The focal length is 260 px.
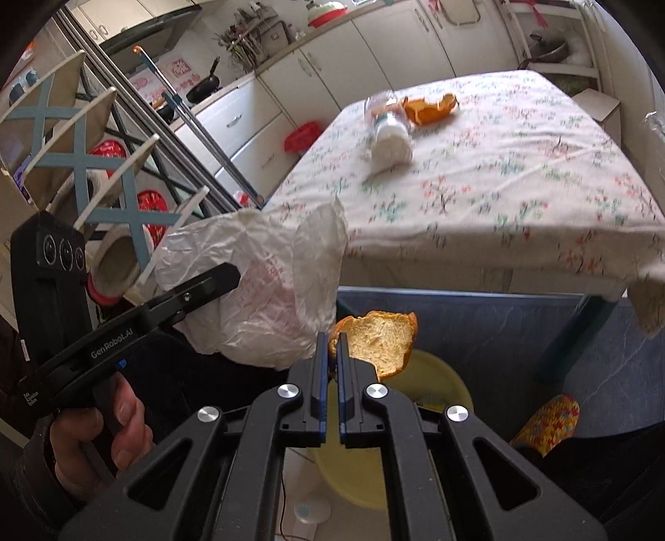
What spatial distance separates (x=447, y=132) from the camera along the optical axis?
26.6 cm

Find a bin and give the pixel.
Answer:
(432, 383)

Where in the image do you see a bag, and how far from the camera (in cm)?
[258, 291], 16.1 cm

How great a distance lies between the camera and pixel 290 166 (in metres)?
1.55

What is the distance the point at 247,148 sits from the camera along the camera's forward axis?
1.28 metres

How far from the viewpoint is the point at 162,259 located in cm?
14.1

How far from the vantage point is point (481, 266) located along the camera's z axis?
0.17 metres

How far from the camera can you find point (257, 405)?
0.07 m

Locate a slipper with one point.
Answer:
(545, 425)

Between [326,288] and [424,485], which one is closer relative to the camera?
[424,485]

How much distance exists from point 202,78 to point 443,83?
202.6 cm

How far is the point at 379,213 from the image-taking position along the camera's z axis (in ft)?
0.75

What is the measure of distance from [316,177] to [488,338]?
483 millimetres

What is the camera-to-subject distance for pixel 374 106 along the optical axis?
297 mm

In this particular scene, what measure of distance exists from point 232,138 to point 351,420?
151.4 cm

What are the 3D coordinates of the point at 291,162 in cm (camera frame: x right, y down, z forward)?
(-26.7, -77.3, 155.6)

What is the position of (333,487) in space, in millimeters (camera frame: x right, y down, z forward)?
(1, 259, 239)

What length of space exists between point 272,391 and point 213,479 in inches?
1.46

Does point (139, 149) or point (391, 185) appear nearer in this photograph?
point (391, 185)

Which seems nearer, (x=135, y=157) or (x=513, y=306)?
(x=135, y=157)
